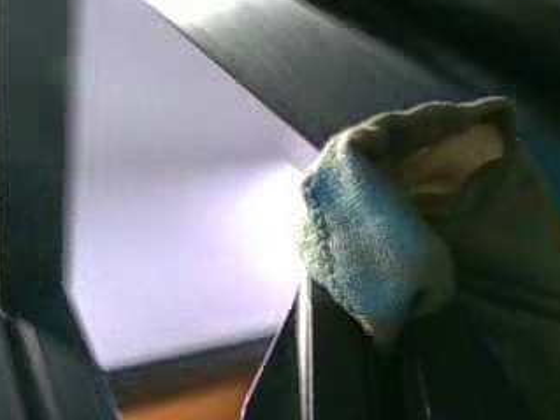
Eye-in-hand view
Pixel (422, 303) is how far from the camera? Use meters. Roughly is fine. Its depth is about 0.07 meters.
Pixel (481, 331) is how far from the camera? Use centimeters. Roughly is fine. Pixel (481, 331) sits about 9 centimeters away.
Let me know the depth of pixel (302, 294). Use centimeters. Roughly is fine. Approximately 8 centimeters.
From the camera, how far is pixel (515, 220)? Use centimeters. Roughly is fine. Its depth is about 9 centimeters.
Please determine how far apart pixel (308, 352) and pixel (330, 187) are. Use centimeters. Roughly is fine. roughly 2 centimeters
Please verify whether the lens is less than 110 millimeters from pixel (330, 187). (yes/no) Yes
